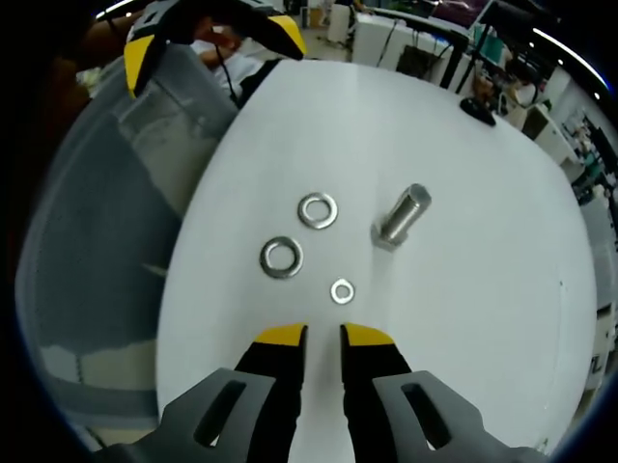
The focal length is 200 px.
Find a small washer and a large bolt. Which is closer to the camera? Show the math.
Small washer: at (343, 290), depth ~ 15.4 cm
Large bolt: at (405, 217), depth ~ 12.8 cm
Depths: 12.8 < 15.4
Closer to the camera: large bolt
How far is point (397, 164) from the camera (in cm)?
20.9
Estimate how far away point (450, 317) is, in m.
0.144
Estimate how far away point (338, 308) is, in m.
0.149
